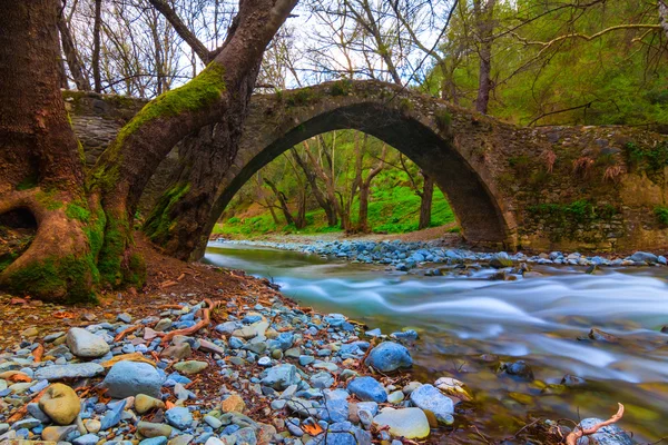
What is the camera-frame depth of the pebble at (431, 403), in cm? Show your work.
Edges: (411, 392), (454, 420)
Actual size across the view: about 26.9 cm
Size in pixels = sqrt((454 - 411)^2 + (420 - 392)^2) = 51 px
Focal length: about 350 px
Depth = focal length * actual size / size in pixels = 350 * 26.9 / 51 = 184.6 cm
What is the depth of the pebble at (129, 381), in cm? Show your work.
Edges: (103, 380), (163, 380)
Actual size across the view: about 23.7 cm
Size in pixels = 163 - 103 = 60 px
Depth = focal length * actual size / size in pixels = 350 * 23.7 / 60 = 138.2 cm
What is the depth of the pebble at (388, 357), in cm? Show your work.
Edges: (365, 359), (412, 359)
Actual size across the view: about 31.6 cm
Size in pixels = 412 - 365 = 47 px
Depth = focal length * actual size / size in pixels = 350 * 31.6 / 47 = 235.3 cm
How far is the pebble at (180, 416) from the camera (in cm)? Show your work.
Edges: (165, 418), (192, 418)
Actual size across the view: about 10.1 cm
Size in pixels = 192 - 165 = 27 px
Depth = focal length * actual size / size in pixels = 350 * 10.1 / 27 = 130.9 cm
